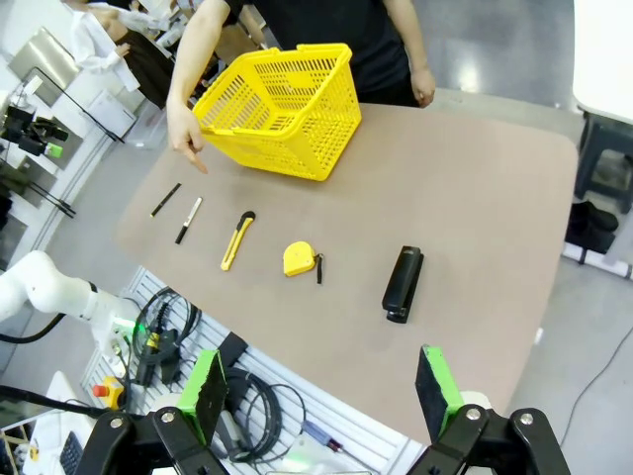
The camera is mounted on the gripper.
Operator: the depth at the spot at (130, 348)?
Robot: Approximately 92.7 cm.
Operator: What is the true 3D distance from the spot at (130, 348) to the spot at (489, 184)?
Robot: Approximately 101.4 cm.
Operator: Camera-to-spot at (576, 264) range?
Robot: Approximately 120.7 cm.
